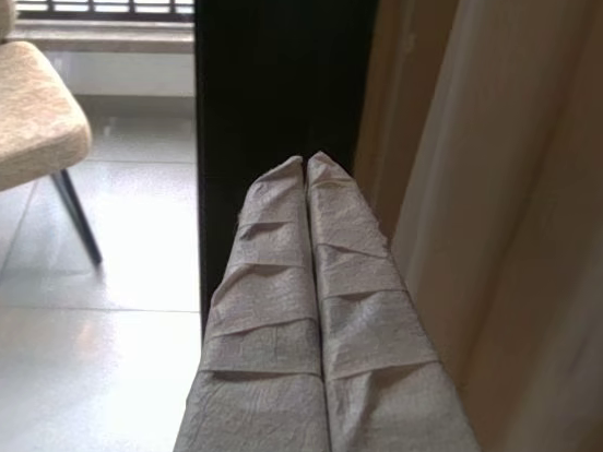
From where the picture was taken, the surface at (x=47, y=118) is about 1.48m away.
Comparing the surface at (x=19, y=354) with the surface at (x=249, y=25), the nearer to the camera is the surface at (x=249, y=25).
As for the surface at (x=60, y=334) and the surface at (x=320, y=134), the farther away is the surface at (x=60, y=334).
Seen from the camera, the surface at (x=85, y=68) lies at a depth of 2.06m.
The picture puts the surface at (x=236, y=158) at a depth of 0.55m.
